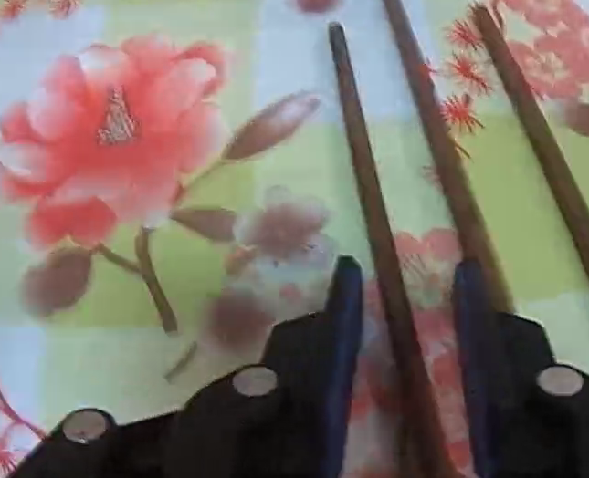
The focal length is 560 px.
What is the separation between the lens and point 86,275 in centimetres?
14.1

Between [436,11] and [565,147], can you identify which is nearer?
[565,147]

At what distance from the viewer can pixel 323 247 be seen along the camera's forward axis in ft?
0.458

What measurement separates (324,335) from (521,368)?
0.107 feet

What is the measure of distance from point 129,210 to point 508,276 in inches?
3.92

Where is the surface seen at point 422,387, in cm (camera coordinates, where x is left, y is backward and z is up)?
(-2.8, -12.3, -3.4)

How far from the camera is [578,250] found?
0.436 feet

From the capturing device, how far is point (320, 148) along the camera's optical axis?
15.2 cm

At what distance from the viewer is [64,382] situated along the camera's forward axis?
0.424 ft

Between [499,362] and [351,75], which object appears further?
[351,75]

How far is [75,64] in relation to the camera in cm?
17.2

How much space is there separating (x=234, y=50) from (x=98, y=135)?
5.0 centimetres

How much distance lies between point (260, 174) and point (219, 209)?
0.048ft

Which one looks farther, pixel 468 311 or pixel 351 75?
pixel 351 75

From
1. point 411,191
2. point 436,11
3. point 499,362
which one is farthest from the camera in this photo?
point 436,11

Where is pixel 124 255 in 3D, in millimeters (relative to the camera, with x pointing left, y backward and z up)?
(44, -143, -5)

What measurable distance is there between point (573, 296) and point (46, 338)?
5.24 inches

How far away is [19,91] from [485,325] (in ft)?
0.523

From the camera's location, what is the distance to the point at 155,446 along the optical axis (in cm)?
7.5

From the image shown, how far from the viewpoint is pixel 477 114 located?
6.04 inches

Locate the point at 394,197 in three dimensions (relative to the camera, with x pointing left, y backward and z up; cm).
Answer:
(-2.6, -14.4, 1.1)

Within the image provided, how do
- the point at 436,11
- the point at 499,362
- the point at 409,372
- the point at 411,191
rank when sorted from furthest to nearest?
the point at 436,11, the point at 411,191, the point at 409,372, the point at 499,362

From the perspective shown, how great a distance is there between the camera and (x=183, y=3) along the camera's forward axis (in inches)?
7.14
